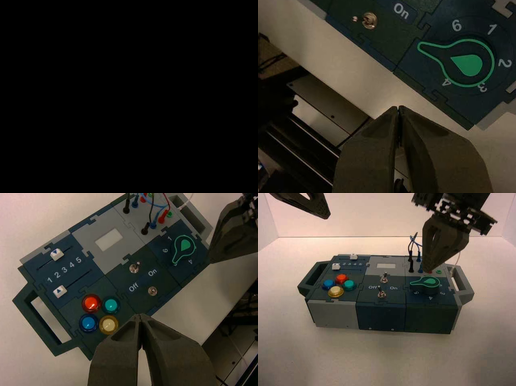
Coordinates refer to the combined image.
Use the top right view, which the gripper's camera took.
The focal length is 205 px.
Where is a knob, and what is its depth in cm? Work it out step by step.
Position in the image: (464, 63)
Edge pixels: (456, 41), (456, 84)
Size in pixels = 84 - 41 = 43 px
Actual size ≈ 3.7 cm
Distance = focal length * actual size / size in pixels = 205 * 3.7 / 43 = 17.6 cm
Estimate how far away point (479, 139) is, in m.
0.300
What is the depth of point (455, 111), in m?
0.208
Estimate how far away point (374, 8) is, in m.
0.205
